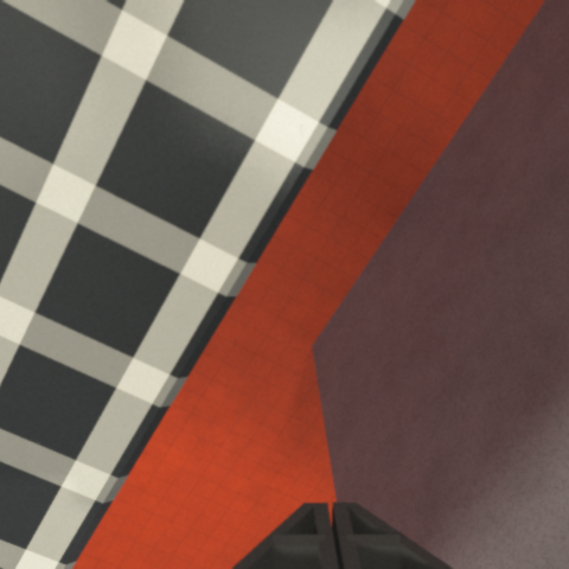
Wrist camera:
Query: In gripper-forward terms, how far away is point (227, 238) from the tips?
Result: I'd say 13 mm.
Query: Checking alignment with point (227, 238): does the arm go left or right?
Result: That's left.
